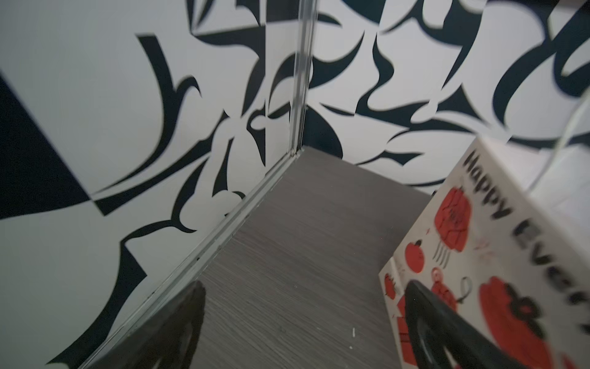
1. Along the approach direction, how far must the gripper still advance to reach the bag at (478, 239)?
3.0 in
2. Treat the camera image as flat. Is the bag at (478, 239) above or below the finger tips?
above
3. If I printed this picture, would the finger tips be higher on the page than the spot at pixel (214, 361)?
yes
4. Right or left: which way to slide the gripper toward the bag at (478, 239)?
right
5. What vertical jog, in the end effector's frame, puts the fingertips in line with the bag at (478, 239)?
1.6 in down
